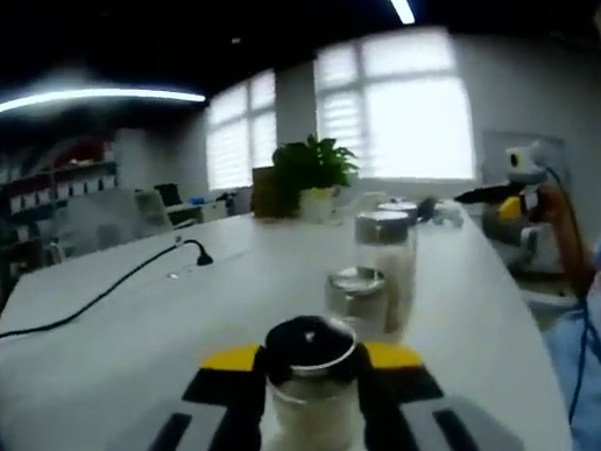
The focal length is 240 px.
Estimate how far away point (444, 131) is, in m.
2.031
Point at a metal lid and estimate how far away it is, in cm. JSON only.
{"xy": [382, 226], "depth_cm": 21.8}
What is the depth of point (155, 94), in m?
2.658
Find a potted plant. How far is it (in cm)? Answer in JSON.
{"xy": [315, 166], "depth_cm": 101.3}
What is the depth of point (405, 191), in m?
2.393
